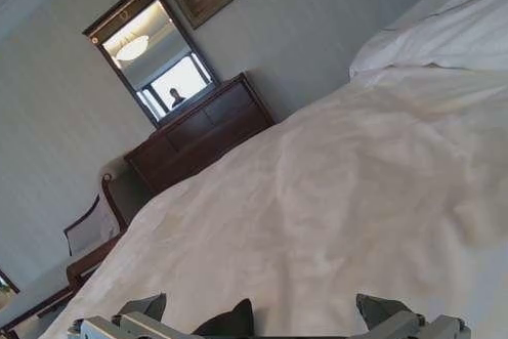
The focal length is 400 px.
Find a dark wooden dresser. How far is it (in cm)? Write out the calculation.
Location: (230, 115)
Endpoints: (140, 173), (259, 97)
Size in pixels = √((259 − 140)² + (173 − 97)²) = 141 px
Actual size ≈ 113.0 cm
Depth = focal length × actual size / size in pixels = 400 × 113.0 / 141 = 320.6 cm
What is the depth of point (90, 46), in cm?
340.1
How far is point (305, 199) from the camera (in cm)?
62.9
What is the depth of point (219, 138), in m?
3.130
